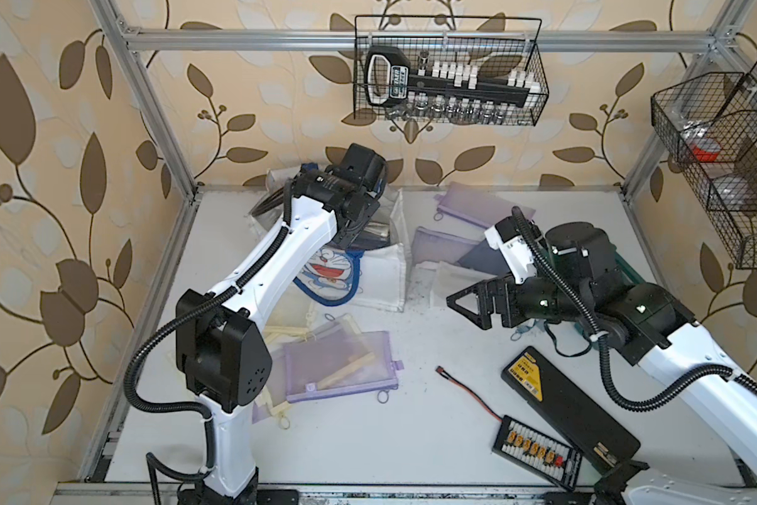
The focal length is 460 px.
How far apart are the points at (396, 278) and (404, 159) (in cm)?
39.8
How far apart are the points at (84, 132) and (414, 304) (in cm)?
73.2
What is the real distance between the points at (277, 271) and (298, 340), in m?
0.46
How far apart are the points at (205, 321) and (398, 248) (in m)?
0.38
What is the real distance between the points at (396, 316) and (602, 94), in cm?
68.4
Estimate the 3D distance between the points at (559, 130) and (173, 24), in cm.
89.1
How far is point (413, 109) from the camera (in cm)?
90.9
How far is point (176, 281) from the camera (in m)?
1.06
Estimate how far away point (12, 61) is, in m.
0.69
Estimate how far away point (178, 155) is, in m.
1.18
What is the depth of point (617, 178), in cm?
125.0
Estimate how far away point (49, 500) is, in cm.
77.3
